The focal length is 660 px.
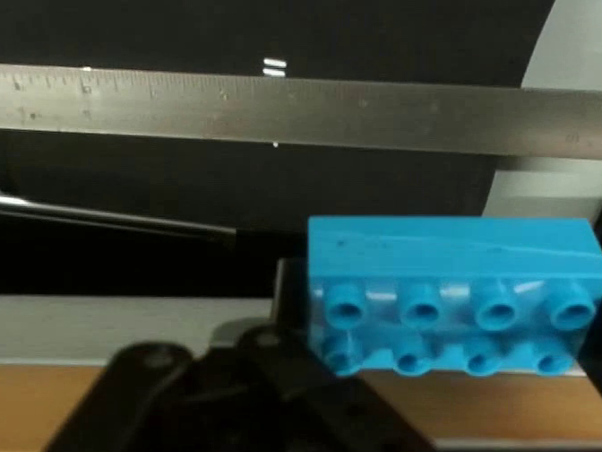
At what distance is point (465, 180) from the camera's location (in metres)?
0.278

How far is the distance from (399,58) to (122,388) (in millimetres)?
186

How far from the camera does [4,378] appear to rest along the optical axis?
208mm

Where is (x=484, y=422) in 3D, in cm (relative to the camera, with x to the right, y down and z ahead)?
(5.2, 5.6, 18.3)

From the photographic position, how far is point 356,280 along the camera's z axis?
13.9 cm

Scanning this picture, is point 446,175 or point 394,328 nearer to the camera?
point 394,328

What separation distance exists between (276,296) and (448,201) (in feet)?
0.520

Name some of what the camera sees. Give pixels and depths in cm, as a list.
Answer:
- steel ruler (250, 107): 27.1 cm

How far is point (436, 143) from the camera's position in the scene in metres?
0.269

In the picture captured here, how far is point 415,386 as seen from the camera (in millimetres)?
194

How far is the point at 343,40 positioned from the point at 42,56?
12.0 cm

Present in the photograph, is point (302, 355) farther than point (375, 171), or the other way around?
point (375, 171)

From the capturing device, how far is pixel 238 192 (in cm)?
29.1

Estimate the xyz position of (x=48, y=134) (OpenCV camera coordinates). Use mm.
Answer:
(-108, -39, 290)

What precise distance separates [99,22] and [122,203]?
0.077 metres

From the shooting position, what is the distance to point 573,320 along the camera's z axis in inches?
5.74

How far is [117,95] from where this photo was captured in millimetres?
274

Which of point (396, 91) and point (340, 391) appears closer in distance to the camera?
point (340, 391)
